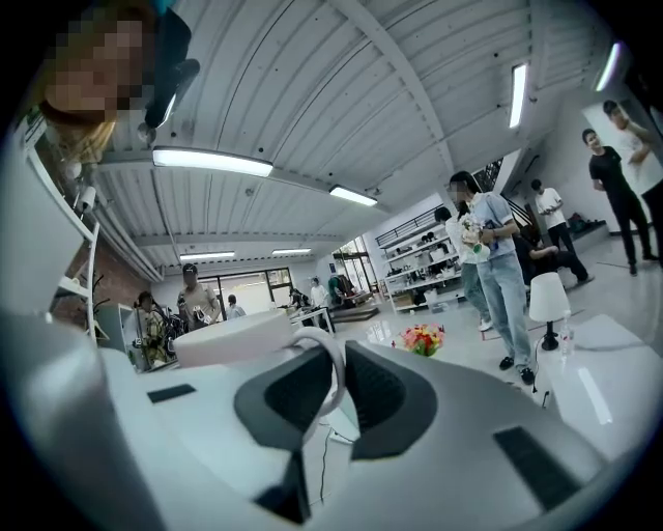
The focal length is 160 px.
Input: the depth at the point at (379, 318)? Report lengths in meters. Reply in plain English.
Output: The camera's distance to the point at (379, 318) comes out to 4.01m.
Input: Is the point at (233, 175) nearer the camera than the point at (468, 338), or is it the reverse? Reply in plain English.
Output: Looking at the point at (233, 175) and the point at (468, 338), what sits nearer the lens is the point at (468, 338).
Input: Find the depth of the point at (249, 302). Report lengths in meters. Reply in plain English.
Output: The point at (249, 302) sits 4.44m from the camera.
